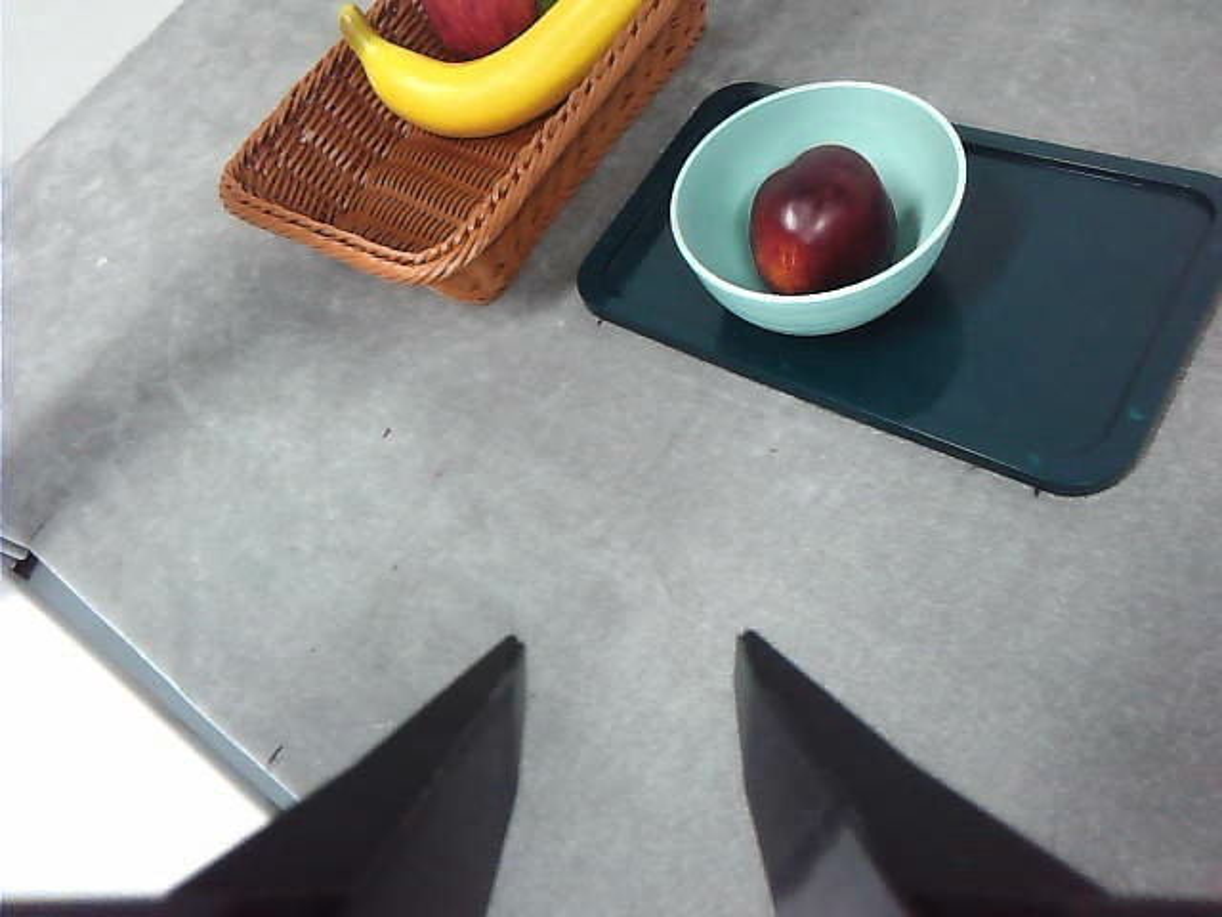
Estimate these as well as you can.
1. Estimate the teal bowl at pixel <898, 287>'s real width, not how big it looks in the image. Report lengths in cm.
12.2 cm
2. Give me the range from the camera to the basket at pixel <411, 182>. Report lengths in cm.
52.1 cm
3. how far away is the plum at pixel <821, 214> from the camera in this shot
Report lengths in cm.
35.0 cm
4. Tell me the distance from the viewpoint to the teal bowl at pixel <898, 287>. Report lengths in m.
0.339 m
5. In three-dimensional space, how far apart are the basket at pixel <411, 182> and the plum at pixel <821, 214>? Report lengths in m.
0.278 m
